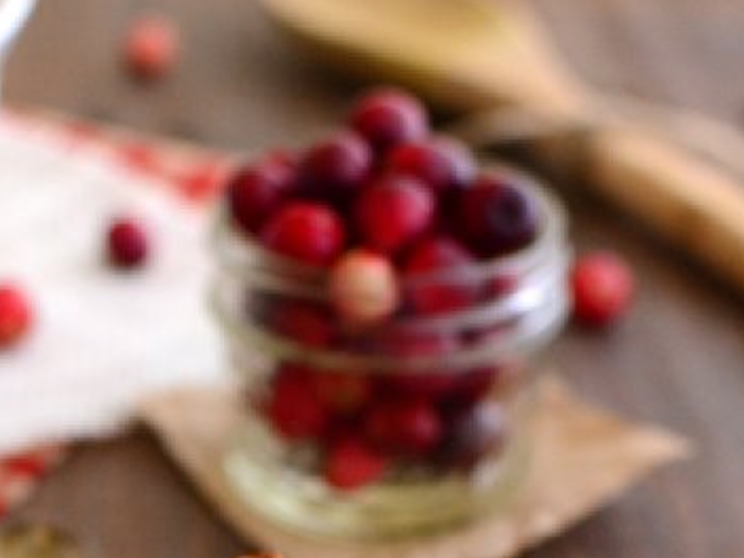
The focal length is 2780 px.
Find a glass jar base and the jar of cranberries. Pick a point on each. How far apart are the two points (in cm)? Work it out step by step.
Glass jar base: pixel (370, 499), depth ~ 51.0 cm
Jar of cranberries: pixel (385, 326), depth ~ 49.1 cm
Offset across the image ~ 3.0 cm
Depth offset = 51.0 - 49.1 = 1.9 cm
Total distance = sqrt(offset across the image**2 + depth offset**2) = sqrt(3.0**2 + 1.9**2) = 3.6 cm
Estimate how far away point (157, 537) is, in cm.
50.9
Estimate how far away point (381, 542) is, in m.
0.507
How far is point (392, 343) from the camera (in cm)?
49.3
